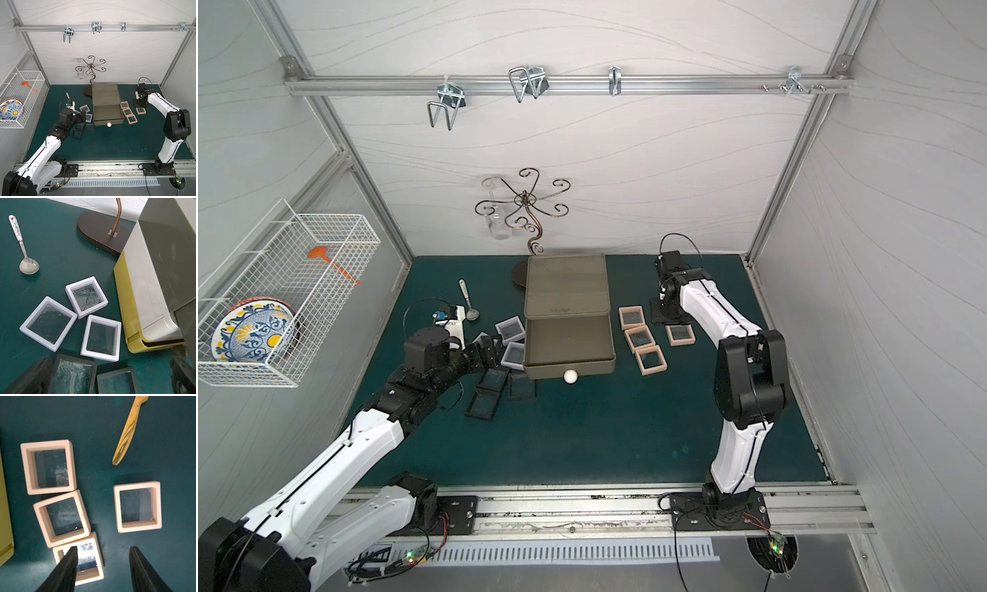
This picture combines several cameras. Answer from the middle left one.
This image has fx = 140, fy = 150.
Determine the axial distance between the fingertips and the black brooch boxes at (71, 381). (Unit: cm) A rough figure will do. Spell it out.
=> seven centimetres
How far should you strafe to line up with the black brooch boxes at (71, 381) (cm)? A rough figure will do. Spell it out.
=> left by six centimetres
Vertically, in the gripper's view, how far is the black brooch boxes at (71, 381) from the jaws' center line (cm)? A rough figure will do. Spell it out.
=> down by fourteen centimetres
